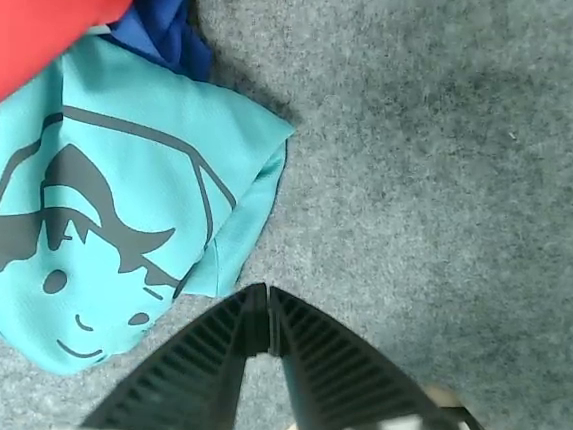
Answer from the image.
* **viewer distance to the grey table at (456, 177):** 21.9 cm
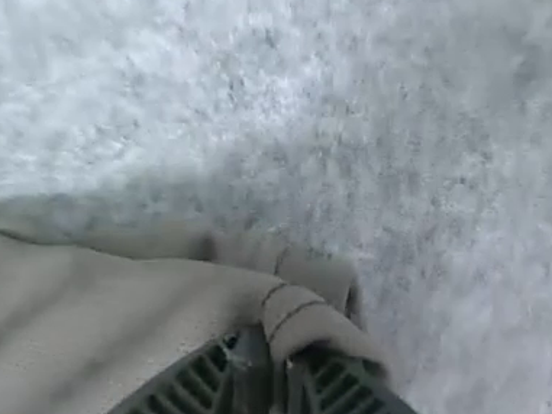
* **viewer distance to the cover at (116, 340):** 16.6 cm
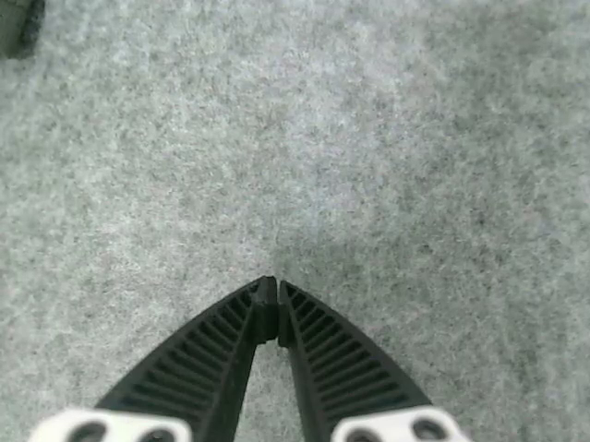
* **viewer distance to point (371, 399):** 8.3 cm
